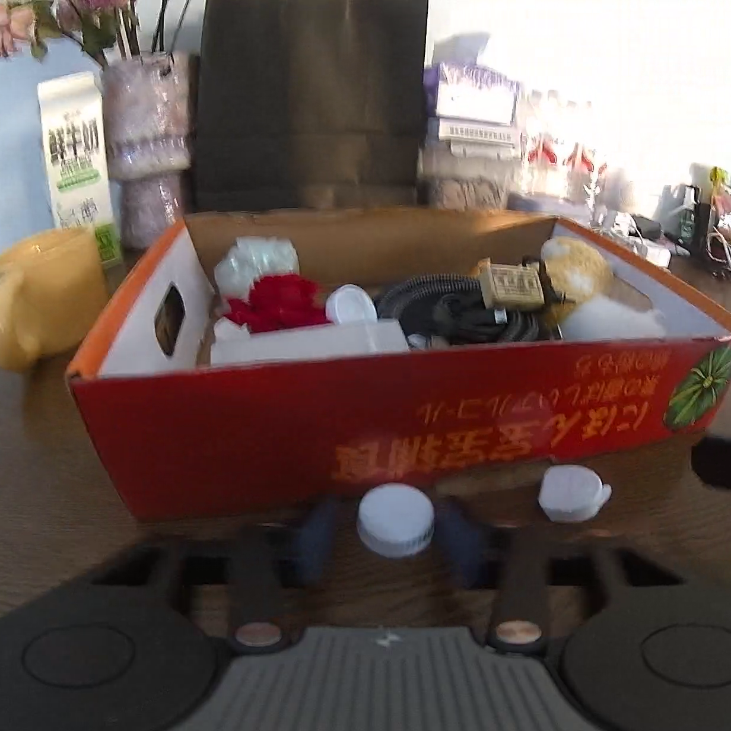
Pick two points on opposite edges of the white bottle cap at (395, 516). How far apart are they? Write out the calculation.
True size ≈ 2.9 cm
Endpoints: (392, 558), (399, 483)
Apparent size = √((399 - 392)² + (558 - 483)²) = 75 px
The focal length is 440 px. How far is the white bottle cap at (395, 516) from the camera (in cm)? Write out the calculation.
Distance = focal length × true size / apparent size = 440 × 2.9 / 75 = 17.0 cm
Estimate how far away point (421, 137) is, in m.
0.445
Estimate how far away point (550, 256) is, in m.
0.282
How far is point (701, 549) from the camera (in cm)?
15.8
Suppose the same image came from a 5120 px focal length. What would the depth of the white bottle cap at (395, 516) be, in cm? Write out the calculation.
Distance = focal length × true size / apparent size = 5120 × 2.9 / 75 = 198.0 cm
